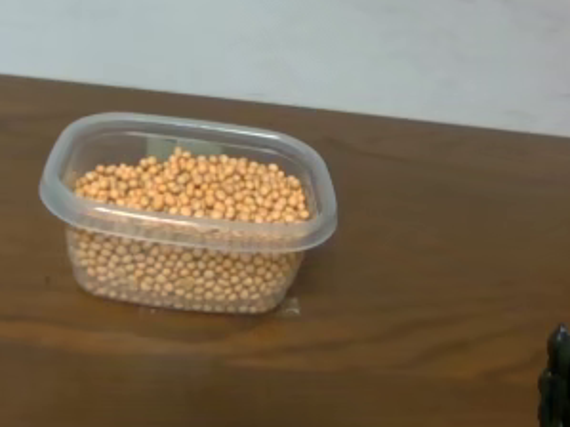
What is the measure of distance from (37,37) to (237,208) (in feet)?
1.096

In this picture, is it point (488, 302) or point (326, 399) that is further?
point (488, 302)

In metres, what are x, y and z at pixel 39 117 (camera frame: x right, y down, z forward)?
(-0.210, -0.082, 0.507)

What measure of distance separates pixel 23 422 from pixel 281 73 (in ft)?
1.404

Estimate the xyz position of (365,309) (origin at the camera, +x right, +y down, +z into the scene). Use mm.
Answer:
(47, 58, 382)

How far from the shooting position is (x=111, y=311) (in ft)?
1.104

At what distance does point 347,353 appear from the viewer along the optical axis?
34.8 centimetres

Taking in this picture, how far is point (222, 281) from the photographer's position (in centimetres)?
33.1

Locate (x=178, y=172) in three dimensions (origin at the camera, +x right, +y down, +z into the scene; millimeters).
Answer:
(-65, -25, 368)

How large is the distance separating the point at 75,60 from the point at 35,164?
6.60 inches

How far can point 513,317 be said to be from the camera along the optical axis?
1.327 feet

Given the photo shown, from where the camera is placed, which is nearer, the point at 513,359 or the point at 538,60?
the point at 513,359

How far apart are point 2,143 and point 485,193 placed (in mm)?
398

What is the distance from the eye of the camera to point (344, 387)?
32.7 centimetres

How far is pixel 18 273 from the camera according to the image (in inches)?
13.61

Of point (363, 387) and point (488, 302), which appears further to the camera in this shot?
point (488, 302)

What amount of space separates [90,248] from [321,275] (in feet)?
0.503

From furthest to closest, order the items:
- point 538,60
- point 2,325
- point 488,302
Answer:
1. point 538,60
2. point 488,302
3. point 2,325

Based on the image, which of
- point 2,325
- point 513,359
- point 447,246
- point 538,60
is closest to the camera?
point 2,325

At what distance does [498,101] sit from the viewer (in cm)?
66.7

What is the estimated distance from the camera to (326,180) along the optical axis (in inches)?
14.45

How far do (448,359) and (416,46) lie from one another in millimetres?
358

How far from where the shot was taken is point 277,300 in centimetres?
35.9
